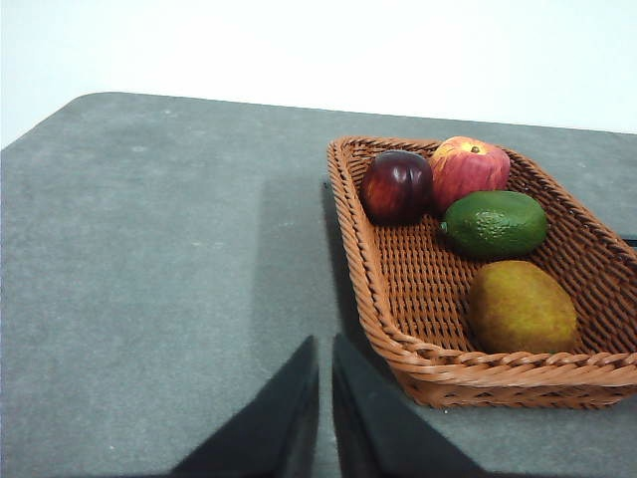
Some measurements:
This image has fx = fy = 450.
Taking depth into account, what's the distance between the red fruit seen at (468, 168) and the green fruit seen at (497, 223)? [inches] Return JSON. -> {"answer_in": 2.4}
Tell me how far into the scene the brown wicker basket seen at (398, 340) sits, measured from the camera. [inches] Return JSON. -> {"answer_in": 8.2}
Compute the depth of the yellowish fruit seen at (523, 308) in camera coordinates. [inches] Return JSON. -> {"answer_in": 10.0}
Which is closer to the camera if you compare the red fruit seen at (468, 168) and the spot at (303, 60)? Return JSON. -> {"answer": "red fruit seen at (468, 168)"}
